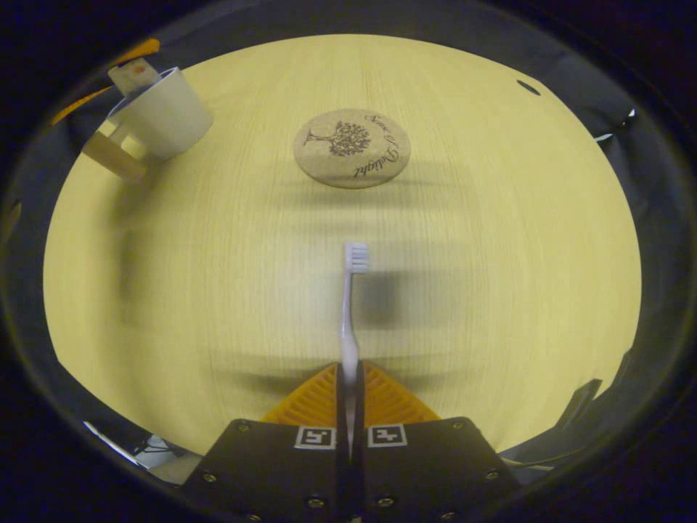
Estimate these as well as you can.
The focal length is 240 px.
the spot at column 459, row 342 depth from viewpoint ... 143mm
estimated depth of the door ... no door in view
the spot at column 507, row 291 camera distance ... 147mm
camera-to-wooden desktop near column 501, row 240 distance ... 154mm
